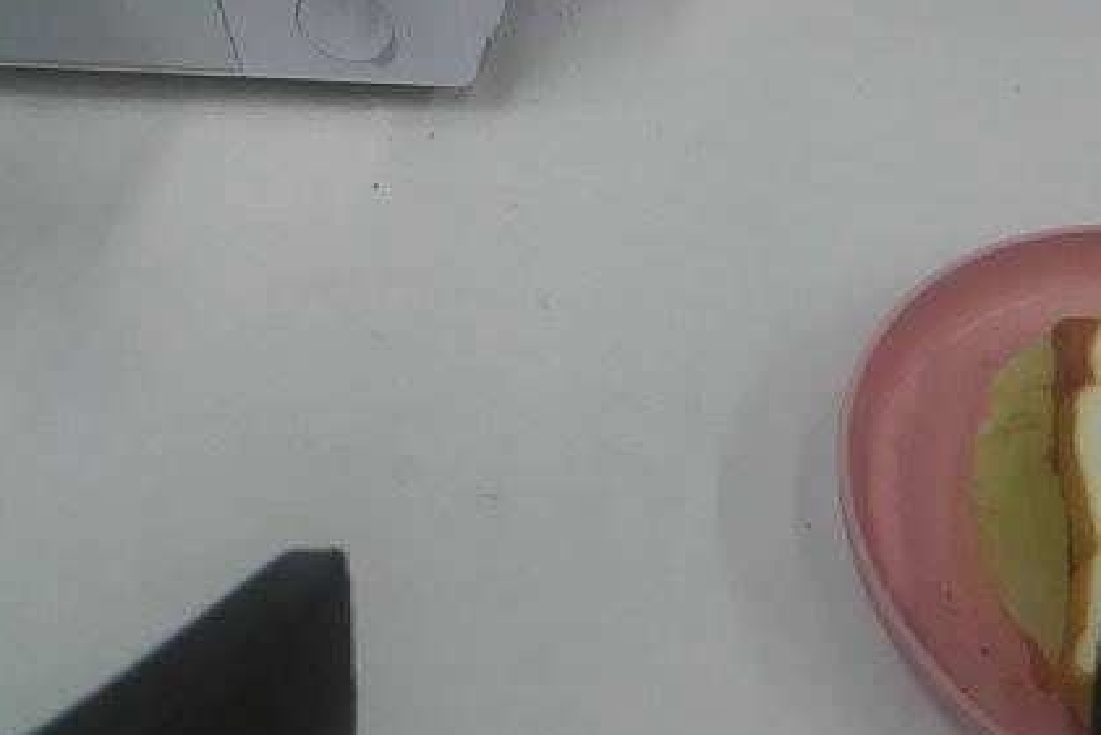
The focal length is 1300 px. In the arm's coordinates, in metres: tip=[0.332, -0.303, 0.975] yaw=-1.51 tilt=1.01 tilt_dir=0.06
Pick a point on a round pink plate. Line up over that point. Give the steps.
Round pink plate: pixel (914, 485)
Spot straight below the gripper: below the image
Error right in the image ≈ 0.066 m
Error up in the image ≈ 0.146 m
Image right, in the arm's axes = (cos(yaw), sin(yaw)) = (cos(-1.51), sin(-1.51)) = (0.061, -0.998)
Image up, in the arm's axes = (-sin(yaw), cos(yaw)) = (0.998, 0.061)
Move = error right · image right + error up · image up = 0.066 · (0.061, -0.998) + 0.146 · (0.998, 0.061) = (0.150, -0.057) m
New position = tip + move = (0.332, -0.303) + (0.150, -0.057) = (0.482, -0.360) m
Length of the move = √(0.150² + (-0.057)²) = 0.160 m
Lined up before moving (within 0.02 m)? 0.160 ≥ 0.02, so no
